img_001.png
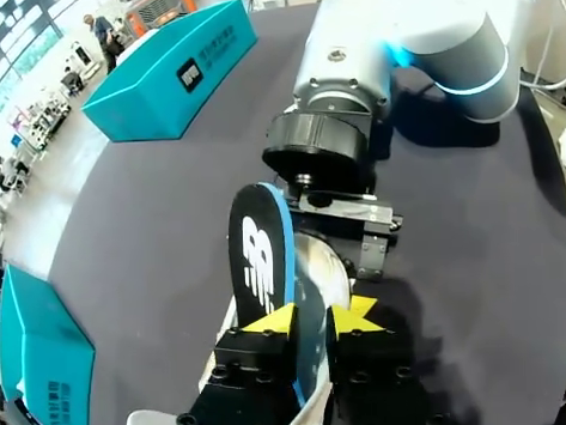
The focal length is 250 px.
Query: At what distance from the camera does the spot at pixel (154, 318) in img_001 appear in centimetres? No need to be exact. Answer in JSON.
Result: {"result_cm": 28}
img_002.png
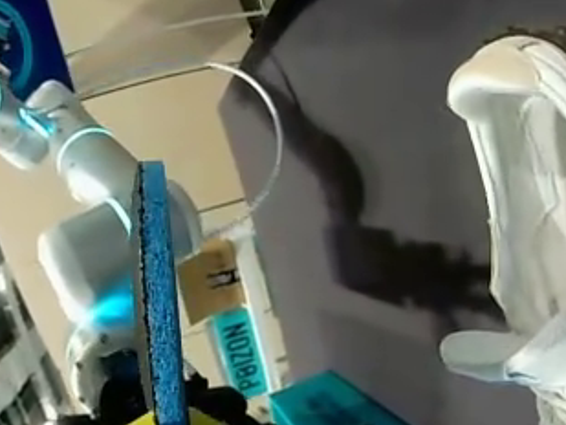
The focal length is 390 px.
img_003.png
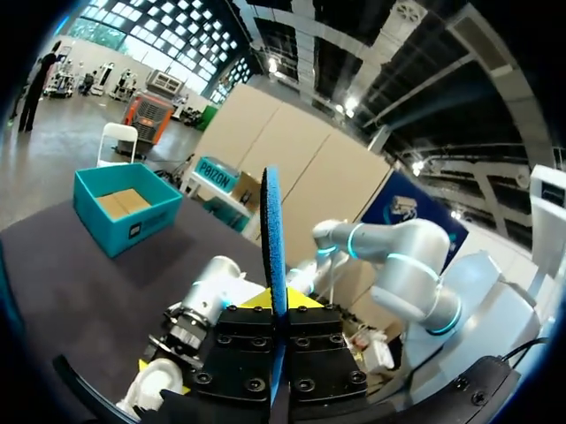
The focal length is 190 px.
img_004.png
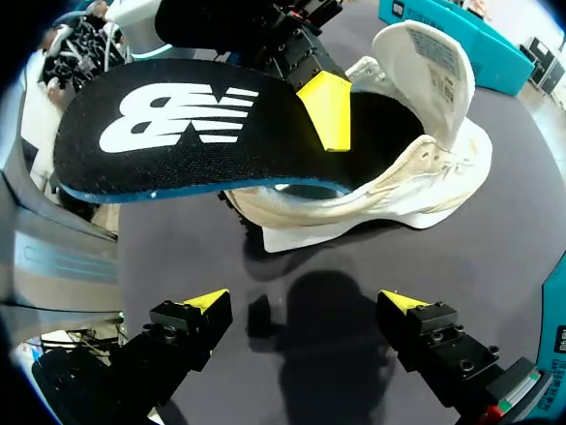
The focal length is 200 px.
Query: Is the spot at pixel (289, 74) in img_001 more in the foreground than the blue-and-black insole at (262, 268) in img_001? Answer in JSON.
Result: {"result": false}
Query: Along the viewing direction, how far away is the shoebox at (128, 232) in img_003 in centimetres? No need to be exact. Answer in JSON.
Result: {"result_cm": 42}
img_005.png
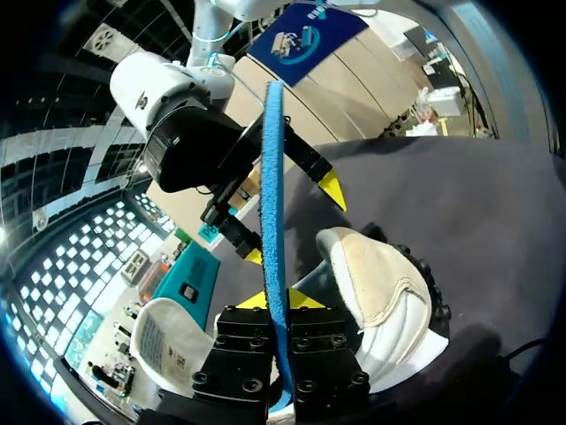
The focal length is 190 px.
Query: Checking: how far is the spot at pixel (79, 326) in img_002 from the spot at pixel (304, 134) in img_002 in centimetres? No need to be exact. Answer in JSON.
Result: {"result_cm": 43}
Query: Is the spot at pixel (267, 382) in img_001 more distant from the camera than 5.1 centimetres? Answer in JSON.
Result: {"result": true}
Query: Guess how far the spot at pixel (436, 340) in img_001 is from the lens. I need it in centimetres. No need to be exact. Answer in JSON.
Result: {"result_cm": 18}
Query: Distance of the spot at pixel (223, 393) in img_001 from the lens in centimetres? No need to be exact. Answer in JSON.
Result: {"result_cm": 6}
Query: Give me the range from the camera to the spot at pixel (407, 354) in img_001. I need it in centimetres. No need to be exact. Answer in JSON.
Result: {"result_cm": 7}
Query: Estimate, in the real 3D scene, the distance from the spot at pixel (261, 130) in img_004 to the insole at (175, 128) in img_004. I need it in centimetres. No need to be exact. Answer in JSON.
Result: {"result_cm": 3}
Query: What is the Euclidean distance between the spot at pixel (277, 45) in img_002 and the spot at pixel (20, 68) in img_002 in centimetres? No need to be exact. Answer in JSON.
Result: {"result_cm": 152}
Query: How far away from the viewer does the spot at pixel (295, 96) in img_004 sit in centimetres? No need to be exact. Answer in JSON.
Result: {"result_cm": 9}
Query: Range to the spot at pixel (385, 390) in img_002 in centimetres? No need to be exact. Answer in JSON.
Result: {"result_cm": 54}
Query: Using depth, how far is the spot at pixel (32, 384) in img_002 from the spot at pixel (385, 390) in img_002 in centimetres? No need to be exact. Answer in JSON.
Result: {"result_cm": 819}
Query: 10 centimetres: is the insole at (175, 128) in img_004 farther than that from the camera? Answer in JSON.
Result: {"result": false}
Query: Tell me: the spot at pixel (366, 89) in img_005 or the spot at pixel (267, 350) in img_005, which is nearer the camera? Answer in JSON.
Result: {"result": "spot at pixel (267, 350) in img_005"}
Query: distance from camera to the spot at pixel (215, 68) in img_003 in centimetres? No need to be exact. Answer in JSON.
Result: {"result_cm": 576}
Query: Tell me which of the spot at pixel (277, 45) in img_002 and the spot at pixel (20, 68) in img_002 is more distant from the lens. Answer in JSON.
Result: {"result": "spot at pixel (20, 68) in img_002"}
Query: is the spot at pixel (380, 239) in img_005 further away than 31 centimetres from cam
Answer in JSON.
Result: {"result": false}
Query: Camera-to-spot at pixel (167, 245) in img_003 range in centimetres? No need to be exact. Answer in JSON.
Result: {"result_cm": 60}
